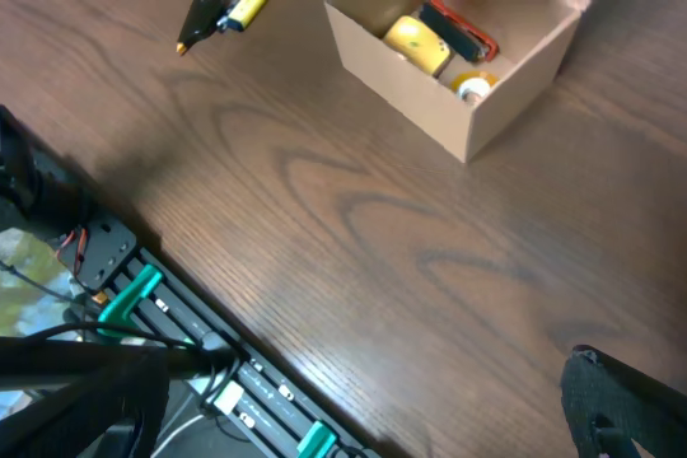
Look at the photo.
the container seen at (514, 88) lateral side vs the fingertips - Right
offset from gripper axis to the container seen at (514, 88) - 14 centimeters to the right, then 3 centimeters up
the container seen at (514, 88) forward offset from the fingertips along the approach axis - 31 centimeters
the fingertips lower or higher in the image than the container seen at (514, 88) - Lower
